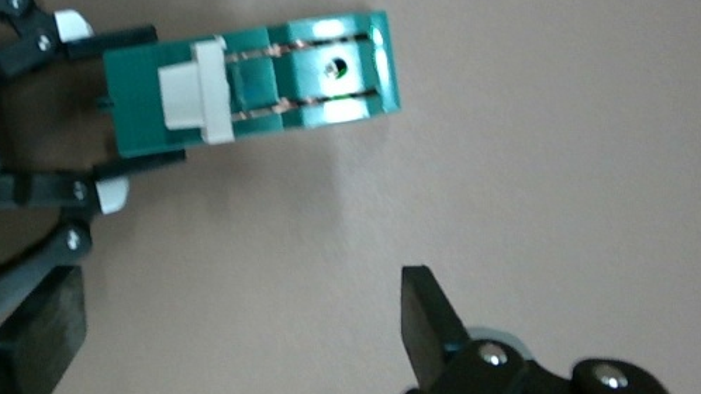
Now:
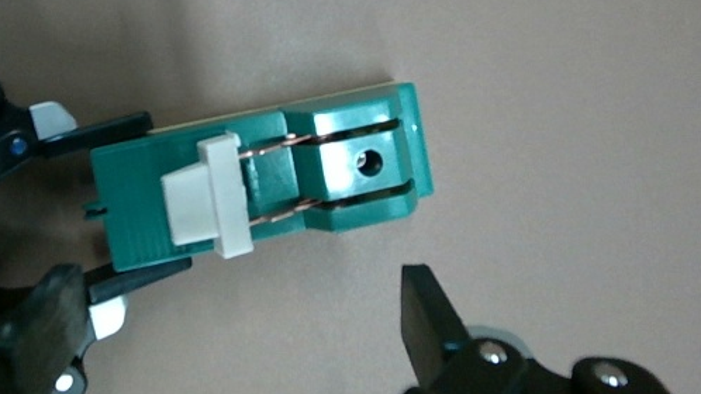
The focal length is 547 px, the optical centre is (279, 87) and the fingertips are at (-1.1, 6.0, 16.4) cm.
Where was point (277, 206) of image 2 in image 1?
[258, 106]
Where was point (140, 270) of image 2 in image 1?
[141, 158]
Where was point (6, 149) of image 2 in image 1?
[34, 46]
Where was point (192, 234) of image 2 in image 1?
[181, 120]
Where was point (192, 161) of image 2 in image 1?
[185, 60]
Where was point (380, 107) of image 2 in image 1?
[349, 22]
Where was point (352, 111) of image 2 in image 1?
[323, 24]
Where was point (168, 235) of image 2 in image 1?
[162, 121]
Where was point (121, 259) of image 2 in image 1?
[124, 144]
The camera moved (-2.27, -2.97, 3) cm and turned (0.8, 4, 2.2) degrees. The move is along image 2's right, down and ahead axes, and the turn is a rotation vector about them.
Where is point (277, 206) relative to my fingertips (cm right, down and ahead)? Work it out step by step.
Match in image 1: (258, 106)
Lens distortion: small
Without the rotation = (258, 106) rotated by (-0.8, -4, -2.2) degrees = (220, 115)
Shift in y = 115 − 206 = -91 px
Pixels from centre = 115 − 87 = 28 px
Depth = (focal length × move down − pixels from centre × move ahead) / shift = (547 × (-2.97) − 28 × 3) / (-91) = (-1624.59 − 84) / (-91) = -1708.59 / (-91) = 18.8 cm
Right of the camera = (x − centre x) × depth / focal length = (277 − 279) × 18.8 / 547 = -0.1 cm
Down from the camera = (y − centre y) × depth / focal length = (206 − 87) × 18.8 / 547 = 4.1 cm
From the fingertips = (right, down, depth) − fingertips = (-0.1, 4.1, 18.8) − (-1.1, 6.0, 16.4) = (1.0, -1.9, 2.4) cm
Between the fingers? no
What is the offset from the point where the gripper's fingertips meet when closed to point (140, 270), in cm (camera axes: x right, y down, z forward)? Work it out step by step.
Match in image 1: (141, 158)
Lens distortion: small
Without the rotation = (141, 158) rotated by (-0.8, -4, -2.2) degrees = (102, 173)
Shift in y = 173 − 270 = -97 px
Pixels from centre = 173 − 87 = 86 px
Depth = (focal length × move down − pixels from centre × move ahead) / shift = (547 × (-2.97) − 86 × 3) / (-97) = (-1624.59 − 258) / (-97) = -1882.59 / (-97) = 19.4 cm
Right of the camera = (x − centre x) × depth / focal length = (140 − 279) × 19.4 / 547 = -4.9 cm
Down from the camera = (y − centre y) × depth / focal length = (270 − 87) × 19.4 / 547 = 6.5 cm
From the fingertips = (right, down, depth) − fingertips = (-4.9, 6.5, 19.4) − (-1.1, 6.0, 16.4) = (-3.8, 0.5, 3.0) cm
Between the fingers? no
